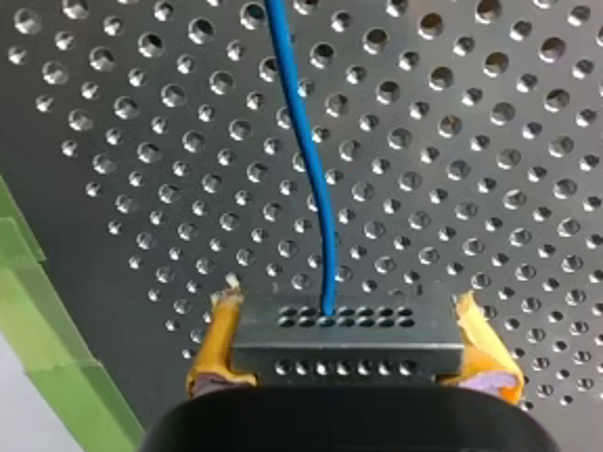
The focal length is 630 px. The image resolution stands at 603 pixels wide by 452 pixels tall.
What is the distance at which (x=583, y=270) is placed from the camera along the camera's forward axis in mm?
278

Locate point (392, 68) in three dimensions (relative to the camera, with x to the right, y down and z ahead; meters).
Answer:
(0.034, -0.059, 0.234)

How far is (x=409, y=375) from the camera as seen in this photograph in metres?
0.111

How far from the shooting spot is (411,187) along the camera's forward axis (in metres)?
0.263

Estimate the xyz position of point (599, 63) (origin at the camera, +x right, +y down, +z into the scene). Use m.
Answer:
(0.109, -0.059, 0.226)

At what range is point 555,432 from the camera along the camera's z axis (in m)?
0.339

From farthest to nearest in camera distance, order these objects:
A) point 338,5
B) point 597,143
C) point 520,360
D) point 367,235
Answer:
1. point 520,360
2. point 367,235
3. point 597,143
4. point 338,5

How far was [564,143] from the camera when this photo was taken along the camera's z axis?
0.818 ft

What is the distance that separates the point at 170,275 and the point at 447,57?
0.524 ft

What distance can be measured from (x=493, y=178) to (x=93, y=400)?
0.244 metres

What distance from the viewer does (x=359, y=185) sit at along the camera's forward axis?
0.266 meters

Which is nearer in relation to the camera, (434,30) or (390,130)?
(434,30)

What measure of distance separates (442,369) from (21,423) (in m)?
0.332

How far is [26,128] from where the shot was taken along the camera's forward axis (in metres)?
0.261

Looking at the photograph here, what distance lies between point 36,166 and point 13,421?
7.01 inches

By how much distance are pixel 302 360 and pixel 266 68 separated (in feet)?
0.515

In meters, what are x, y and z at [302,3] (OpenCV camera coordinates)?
(0.000, -0.079, 0.224)

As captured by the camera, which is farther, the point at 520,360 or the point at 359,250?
the point at 520,360

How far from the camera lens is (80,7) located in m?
0.233

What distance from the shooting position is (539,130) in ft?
0.799

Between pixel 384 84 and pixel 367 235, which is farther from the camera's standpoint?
pixel 367 235

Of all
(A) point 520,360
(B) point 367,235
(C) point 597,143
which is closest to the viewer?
(C) point 597,143

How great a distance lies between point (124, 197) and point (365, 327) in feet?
0.619
